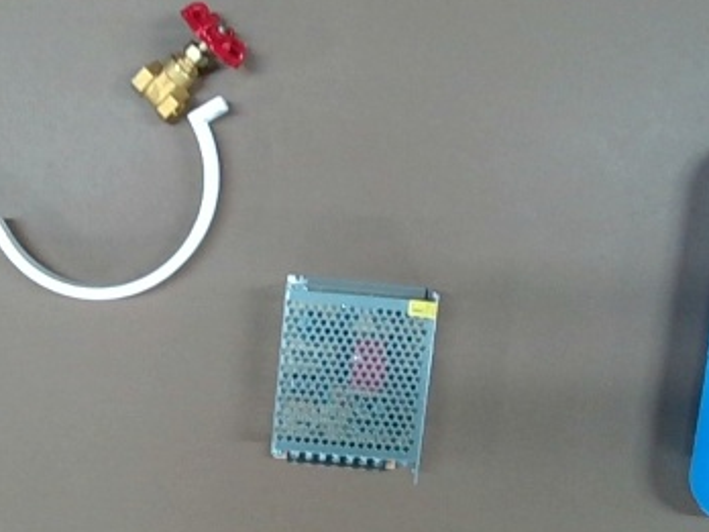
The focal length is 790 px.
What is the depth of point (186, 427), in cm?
56.7
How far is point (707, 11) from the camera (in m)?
0.527
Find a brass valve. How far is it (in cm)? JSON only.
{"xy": [164, 84], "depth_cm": 51.8}
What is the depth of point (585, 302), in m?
0.551
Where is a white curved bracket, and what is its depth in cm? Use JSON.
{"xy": [200, 117], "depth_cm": 52.1}
